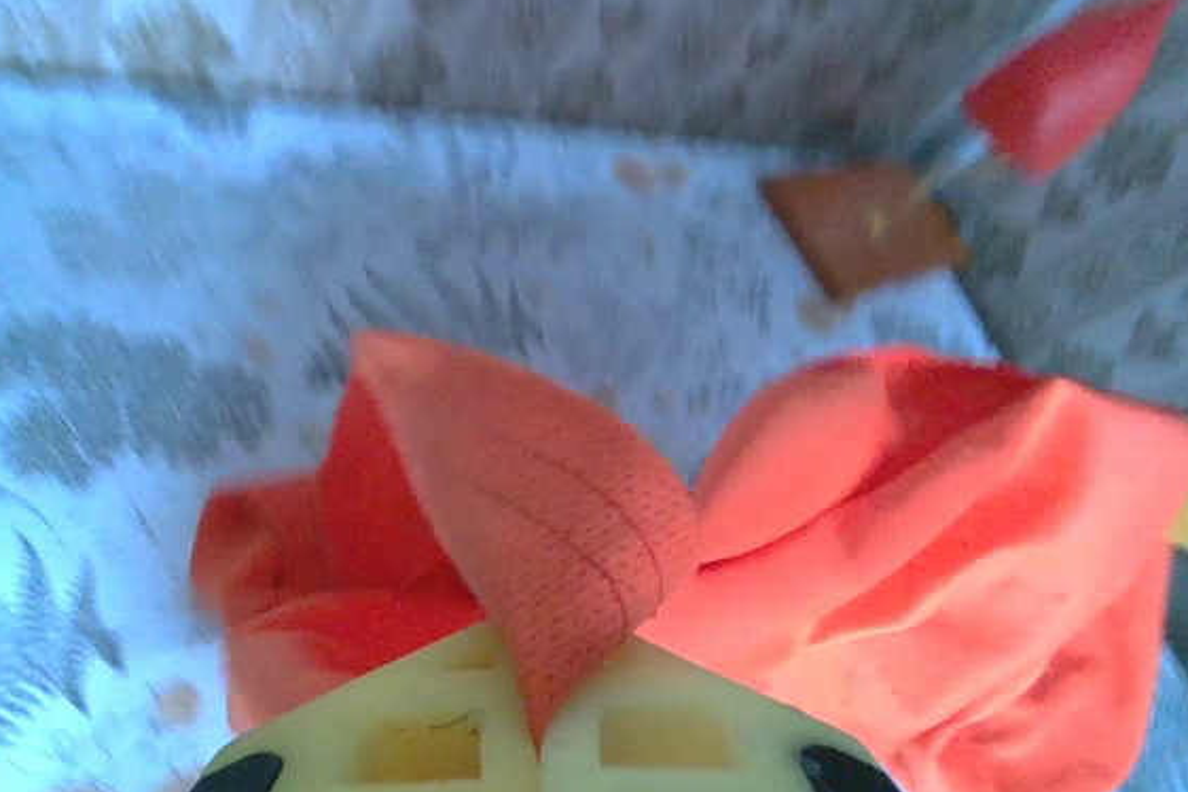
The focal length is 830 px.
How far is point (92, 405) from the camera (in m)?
0.38
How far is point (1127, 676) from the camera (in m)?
0.27
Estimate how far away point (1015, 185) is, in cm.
77.6
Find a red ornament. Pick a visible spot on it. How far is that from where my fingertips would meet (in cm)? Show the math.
Where the fingertips would meet: pixel (541, 658), depth ≈ 9.4 cm
Red ornament: pixel (1053, 96), depth ≈ 52.4 cm
Ahead = object depth - fingertip depth = 52.4 - 9.4 = 43.0 cm
Right of the fingertips ≈ 33.7 cm
Down from the fingertips ≈ -20.2 cm
Distance = √(ahead² + right² + down²) = √(43.0² + 33.7² + (-20.2)²) = 58.2 cm
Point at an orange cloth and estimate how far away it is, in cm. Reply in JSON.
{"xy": [860, 608], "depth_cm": 21.4}
